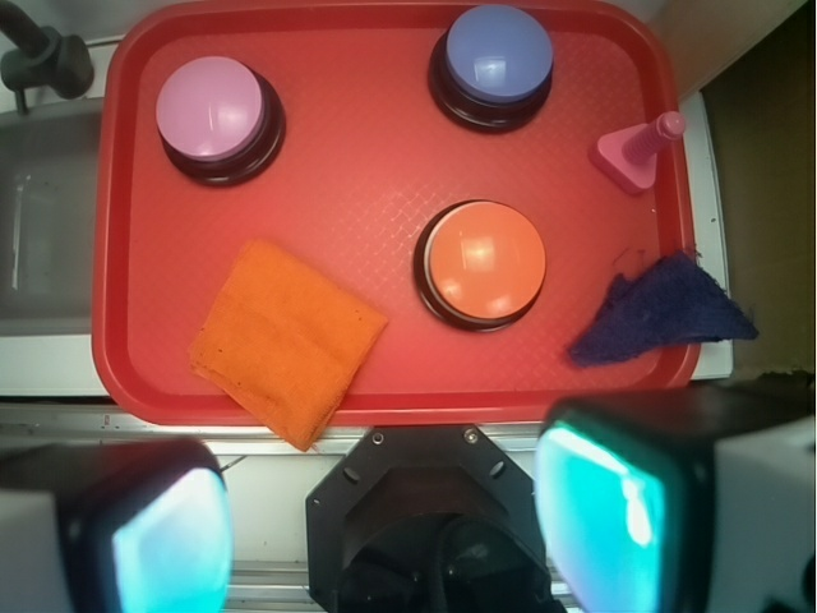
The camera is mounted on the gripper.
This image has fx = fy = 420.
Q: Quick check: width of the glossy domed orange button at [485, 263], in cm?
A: About 7.5 centimetres.
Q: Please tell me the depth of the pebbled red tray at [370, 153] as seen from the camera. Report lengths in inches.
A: The camera is 11.5 inches from the pebbled red tray at [370, 153].
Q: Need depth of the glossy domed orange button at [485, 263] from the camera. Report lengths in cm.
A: Somewhere near 25.5 centimetres.
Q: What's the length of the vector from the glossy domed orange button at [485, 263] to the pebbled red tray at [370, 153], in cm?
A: Just about 11.4 centimetres.
